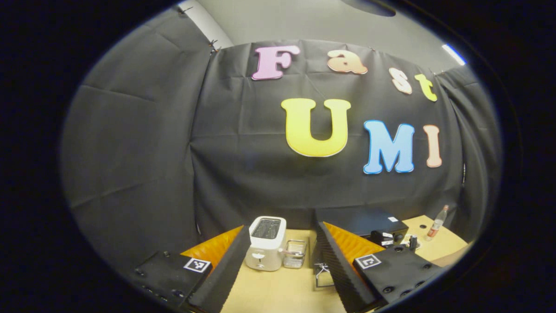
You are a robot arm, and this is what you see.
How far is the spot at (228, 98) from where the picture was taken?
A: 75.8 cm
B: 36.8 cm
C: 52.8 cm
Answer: A
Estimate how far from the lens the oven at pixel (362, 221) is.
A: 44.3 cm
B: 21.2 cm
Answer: A
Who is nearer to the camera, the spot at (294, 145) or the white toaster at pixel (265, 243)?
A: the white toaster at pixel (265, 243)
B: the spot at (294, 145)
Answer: A
